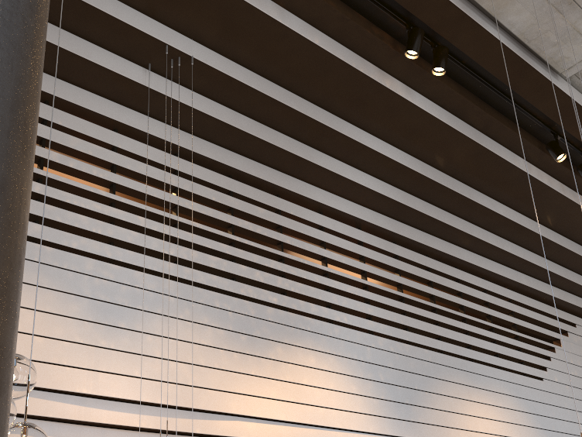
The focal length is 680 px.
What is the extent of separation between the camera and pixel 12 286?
926 millimetres

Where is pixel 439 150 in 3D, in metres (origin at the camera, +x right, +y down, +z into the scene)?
(1.59, -0.71, 7.43)

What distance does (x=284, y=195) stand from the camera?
702 centimetres

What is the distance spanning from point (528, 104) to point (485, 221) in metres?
1.65

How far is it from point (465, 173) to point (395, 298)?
5.32ft

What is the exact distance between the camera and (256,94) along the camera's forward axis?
6.22 m

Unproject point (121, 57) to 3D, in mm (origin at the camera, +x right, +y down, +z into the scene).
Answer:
(-1357, -1266, 5718)

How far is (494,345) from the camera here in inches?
334

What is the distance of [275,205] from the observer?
686 centimetres

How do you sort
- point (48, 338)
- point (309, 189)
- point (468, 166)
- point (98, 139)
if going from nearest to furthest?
point (48, 338) → point (98, 139) → point (309, 189) → point (468, 166)

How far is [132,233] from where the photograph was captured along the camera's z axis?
17.9ft

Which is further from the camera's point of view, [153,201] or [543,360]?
[543,360]

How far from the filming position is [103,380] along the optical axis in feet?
15.6

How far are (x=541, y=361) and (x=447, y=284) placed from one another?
2032 mm

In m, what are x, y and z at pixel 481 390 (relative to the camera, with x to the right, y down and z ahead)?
(2.27, 2.03, 7.89)

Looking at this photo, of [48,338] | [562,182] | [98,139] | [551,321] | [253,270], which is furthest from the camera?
[551,321]

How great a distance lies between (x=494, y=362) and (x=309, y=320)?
124 inches

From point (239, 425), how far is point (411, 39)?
3.58m

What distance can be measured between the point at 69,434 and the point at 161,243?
5.65 feet

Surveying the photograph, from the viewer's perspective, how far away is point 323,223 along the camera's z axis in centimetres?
725

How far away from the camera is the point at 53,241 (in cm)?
497

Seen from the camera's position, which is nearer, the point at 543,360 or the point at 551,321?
the point at 543,360

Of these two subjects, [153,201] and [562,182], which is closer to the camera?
[153,201]
